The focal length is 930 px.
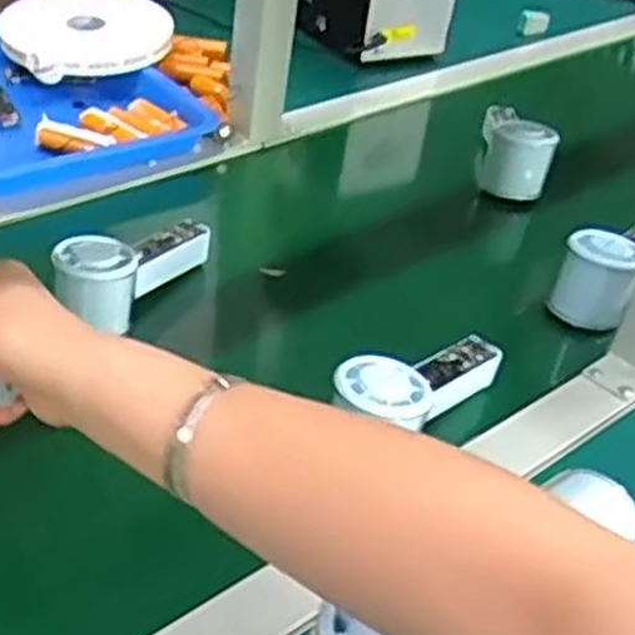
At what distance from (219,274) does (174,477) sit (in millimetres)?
645

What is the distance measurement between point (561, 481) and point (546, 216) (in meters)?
1.442

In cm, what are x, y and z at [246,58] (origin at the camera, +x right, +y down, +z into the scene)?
(-6.7, -23.4, 87.4)

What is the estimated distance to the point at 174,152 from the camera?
870 mm

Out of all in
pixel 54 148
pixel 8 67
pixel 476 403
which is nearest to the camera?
pixel 476 403

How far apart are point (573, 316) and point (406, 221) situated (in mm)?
278

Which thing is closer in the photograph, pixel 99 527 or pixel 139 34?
pixel 99 527

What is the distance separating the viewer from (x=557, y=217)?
6.215 feet

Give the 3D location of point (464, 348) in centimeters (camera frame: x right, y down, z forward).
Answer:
(9.6, 2.2, 63.3)

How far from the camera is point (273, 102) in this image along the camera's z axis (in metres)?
0.896

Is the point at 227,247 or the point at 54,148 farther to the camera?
the point at 227,247

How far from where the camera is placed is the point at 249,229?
0.985 metres

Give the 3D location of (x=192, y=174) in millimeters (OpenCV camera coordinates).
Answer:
(-125, -140, 928)

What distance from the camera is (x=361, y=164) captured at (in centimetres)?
118.4

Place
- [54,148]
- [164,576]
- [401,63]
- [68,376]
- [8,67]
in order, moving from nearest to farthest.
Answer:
[68,376] < [164,576] < [54,148] < [8,67] < [401,63]

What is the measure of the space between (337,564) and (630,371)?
15.79 inches

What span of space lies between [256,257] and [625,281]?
0.416m

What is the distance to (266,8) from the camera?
0.840 m

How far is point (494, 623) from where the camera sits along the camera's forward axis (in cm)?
30.4

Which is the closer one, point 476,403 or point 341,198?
point 476,403

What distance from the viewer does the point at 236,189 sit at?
0.947 metres

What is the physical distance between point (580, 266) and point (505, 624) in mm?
460

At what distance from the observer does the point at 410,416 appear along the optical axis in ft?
1.769
